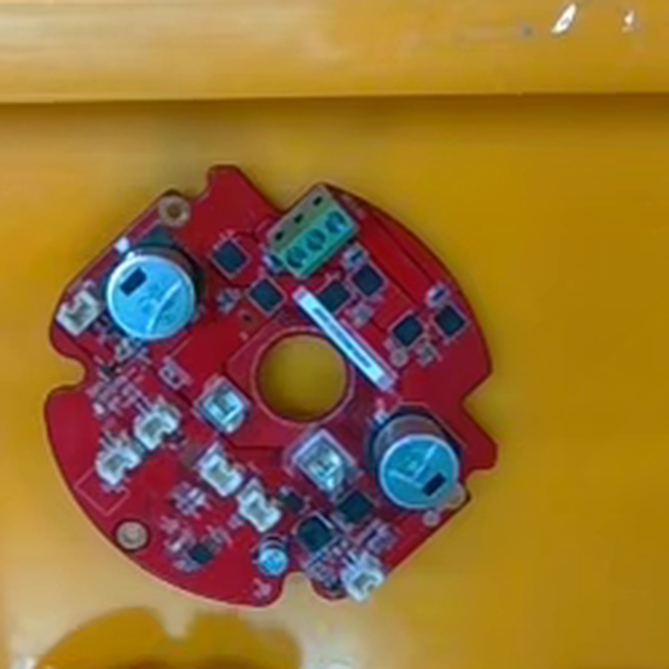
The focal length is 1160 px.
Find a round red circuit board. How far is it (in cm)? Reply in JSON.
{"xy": [189, 456], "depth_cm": 24.3}
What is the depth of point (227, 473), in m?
0.24
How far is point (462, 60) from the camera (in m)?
0.16
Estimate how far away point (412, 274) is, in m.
0.24
